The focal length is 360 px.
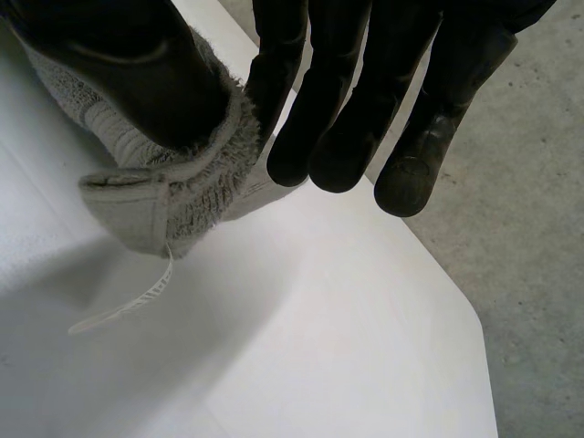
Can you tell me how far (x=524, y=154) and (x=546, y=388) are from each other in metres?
0.427

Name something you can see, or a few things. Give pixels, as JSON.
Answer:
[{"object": "small label", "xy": [151, 293]}]

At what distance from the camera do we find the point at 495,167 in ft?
1.916

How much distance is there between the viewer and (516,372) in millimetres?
657

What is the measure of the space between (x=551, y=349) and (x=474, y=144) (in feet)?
1.266

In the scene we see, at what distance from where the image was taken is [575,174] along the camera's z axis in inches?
21.45

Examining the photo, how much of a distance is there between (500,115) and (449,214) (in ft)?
0.586

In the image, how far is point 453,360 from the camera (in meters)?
0.432

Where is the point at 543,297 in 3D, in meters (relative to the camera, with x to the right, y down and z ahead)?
(0.435, 0.140, 0.608)

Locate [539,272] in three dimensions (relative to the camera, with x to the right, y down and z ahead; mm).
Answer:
(422, 95, 599)

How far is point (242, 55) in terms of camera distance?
0.595m

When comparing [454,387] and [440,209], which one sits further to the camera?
[440,209]

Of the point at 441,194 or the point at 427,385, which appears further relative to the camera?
the point at 441,194

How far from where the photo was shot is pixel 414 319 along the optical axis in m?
0.418

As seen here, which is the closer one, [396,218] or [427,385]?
[427,385]

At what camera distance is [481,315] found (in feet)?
2.147

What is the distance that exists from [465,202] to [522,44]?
25.0 cm

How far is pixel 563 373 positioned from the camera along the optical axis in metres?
0.627
